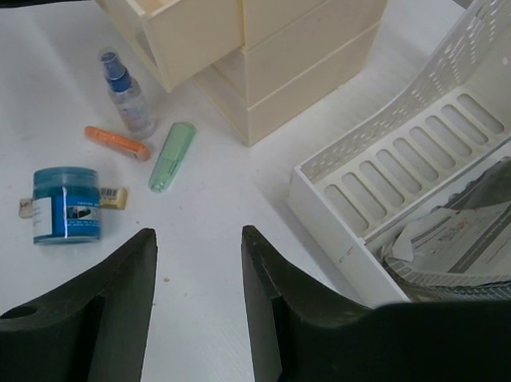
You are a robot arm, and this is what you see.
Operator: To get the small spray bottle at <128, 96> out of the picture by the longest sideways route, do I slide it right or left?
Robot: right
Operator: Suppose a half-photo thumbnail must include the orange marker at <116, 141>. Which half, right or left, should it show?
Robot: left
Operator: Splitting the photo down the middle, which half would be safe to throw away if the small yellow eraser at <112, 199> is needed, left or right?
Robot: right
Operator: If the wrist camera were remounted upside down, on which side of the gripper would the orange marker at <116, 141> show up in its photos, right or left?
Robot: right
